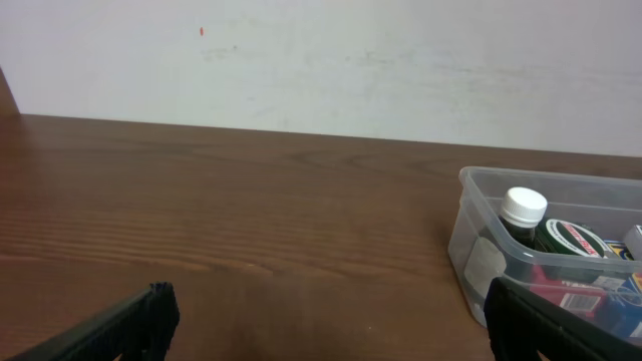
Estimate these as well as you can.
the white cap at pixel <525, 204> left/right from fingers (mm; count right as positive): 157
gripper lateral delta to the container at pixel <594, 201> (mm; positive means right): 279
TCP to the white cap at pixel <525, 204> along tool axis (mm): 147
forward TCP travel left to the container at pixel <594, 201> (mm): 219
